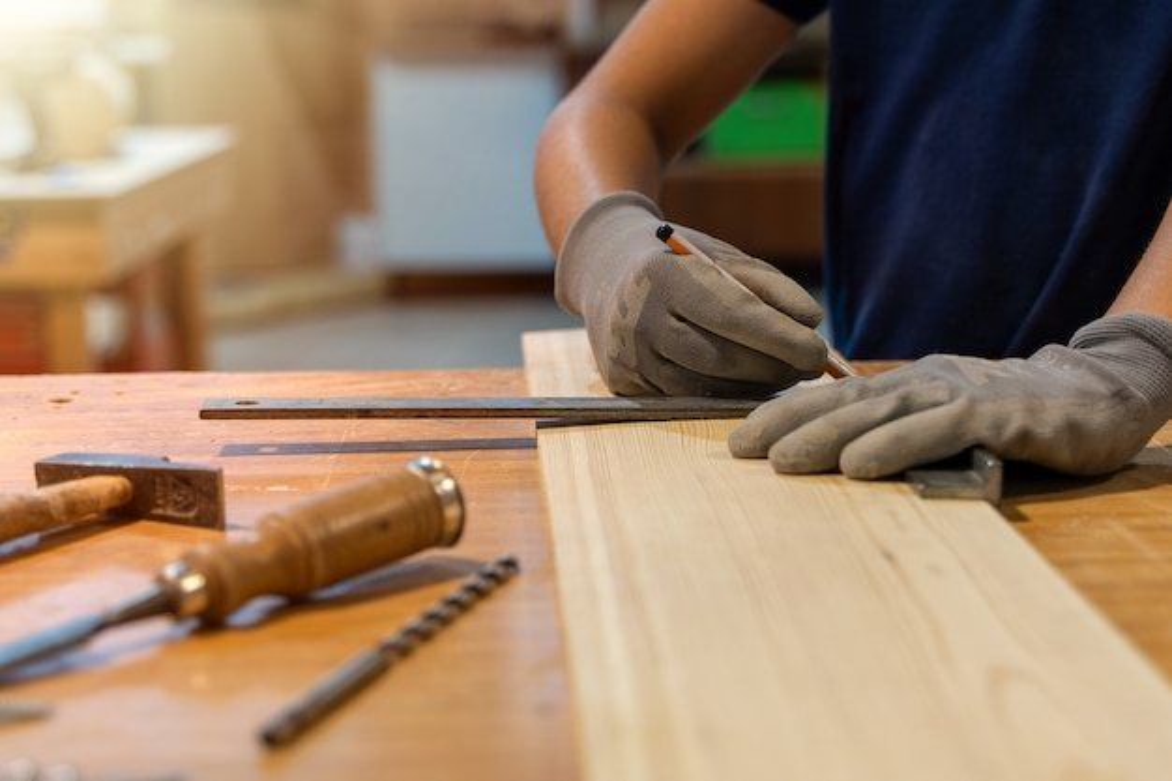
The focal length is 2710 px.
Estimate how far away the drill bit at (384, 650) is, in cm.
125.0
